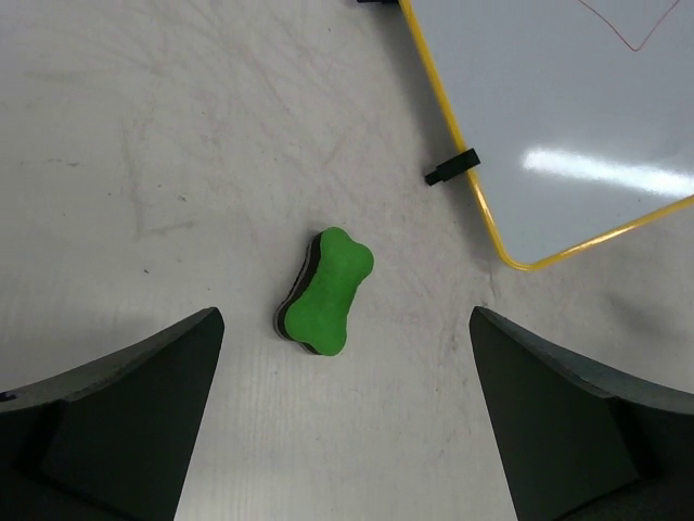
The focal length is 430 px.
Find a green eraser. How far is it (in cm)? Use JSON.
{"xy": [311, 317], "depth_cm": 23.4}
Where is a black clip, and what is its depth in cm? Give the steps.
Position in the image: (461, 163)
Edges: (427, 182), (477, 155)
Size in the image = √((477 - 427)² + (182 - 155)²) = 57 px
True size ≈ 4.0 cm
Depth = focal length · true size / size in the image = 430 · 4.0 / 57 = 30.2 cm
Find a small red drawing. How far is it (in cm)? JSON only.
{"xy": [646, 37], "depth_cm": 30.9}
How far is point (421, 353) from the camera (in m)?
0.297
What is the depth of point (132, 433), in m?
0.090
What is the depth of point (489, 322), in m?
0.130
